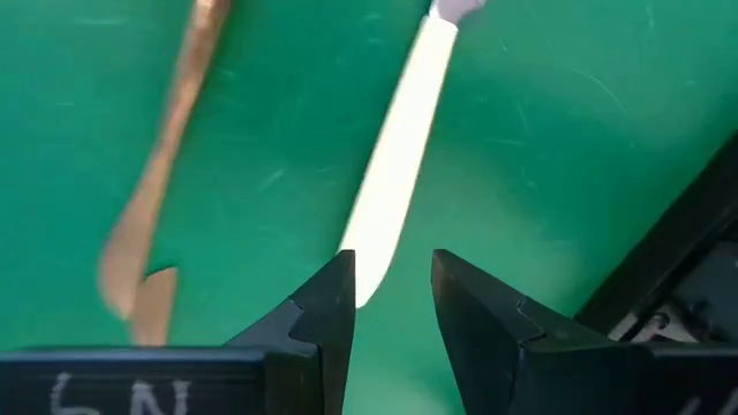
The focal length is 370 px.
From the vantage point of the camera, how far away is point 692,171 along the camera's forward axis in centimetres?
14.3

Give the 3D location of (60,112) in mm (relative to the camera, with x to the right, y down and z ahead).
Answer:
(-101, -31, 122)

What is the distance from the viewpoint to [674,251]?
15.1 cm

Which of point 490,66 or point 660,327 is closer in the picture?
point 490,66

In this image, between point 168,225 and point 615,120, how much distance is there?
169 mm

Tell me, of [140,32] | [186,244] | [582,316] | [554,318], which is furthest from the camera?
[582,316]

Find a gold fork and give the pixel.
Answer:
(150, 219)

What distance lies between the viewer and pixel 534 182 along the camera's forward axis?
5.59 inches

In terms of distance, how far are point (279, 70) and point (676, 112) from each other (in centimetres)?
13.9

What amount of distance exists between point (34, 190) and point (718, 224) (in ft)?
0.839

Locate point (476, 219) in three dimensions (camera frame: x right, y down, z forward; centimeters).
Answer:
(4.2, 0.5, 14.8)

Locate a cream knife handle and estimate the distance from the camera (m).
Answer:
(397, 173), 0.132 m

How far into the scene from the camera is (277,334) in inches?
2.38

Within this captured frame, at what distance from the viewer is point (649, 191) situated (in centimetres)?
14.6

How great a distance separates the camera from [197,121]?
0.126 metres

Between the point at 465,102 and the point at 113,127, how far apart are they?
0.390 ft

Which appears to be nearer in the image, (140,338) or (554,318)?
(554,318)

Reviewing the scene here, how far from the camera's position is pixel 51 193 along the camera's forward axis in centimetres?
13.4

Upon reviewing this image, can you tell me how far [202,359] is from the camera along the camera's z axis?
0.034 meters
